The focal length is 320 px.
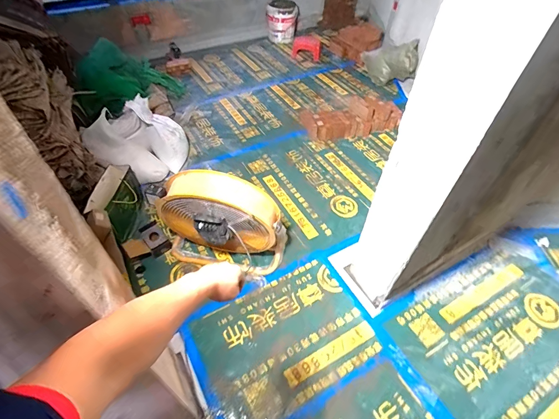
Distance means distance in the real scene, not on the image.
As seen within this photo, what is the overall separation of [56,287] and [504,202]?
164.3 centimetres

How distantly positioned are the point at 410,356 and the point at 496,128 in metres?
1.022

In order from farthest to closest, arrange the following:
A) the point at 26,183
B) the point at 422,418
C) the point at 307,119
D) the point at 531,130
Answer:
the point at 307,119 → the point at 422,418 → the point at 531,130 → the point at 26,183

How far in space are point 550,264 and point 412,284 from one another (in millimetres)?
787

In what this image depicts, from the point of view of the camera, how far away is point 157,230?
5.544ft

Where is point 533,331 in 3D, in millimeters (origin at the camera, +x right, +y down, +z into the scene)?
(1147, 553, 1456)

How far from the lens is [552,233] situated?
5.923ft

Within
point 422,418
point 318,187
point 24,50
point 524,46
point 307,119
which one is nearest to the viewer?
point 524,46

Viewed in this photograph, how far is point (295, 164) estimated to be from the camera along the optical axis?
7.250 feet

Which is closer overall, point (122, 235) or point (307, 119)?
point (122, 235)

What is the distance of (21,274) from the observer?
36.1 cm

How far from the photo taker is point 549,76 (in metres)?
0.750

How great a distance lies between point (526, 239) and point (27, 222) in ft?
7.257

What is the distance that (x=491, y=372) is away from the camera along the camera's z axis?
135.5 centimetres

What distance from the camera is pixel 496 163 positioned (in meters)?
1.003

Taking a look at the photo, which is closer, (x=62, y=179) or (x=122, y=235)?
(x=62, y=179)

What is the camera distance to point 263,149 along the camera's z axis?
2311 millimetres

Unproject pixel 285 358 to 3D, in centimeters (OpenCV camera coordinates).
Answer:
(2.7, 63.2, 136.3)

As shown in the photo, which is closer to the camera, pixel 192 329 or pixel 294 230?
pixel 192 329

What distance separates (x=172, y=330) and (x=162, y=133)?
179.3 centimetres

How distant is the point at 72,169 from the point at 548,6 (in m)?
1.801

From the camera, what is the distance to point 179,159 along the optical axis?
2.175 metres

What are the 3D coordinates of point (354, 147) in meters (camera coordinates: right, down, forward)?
(0.545, -0.456, 2.354)
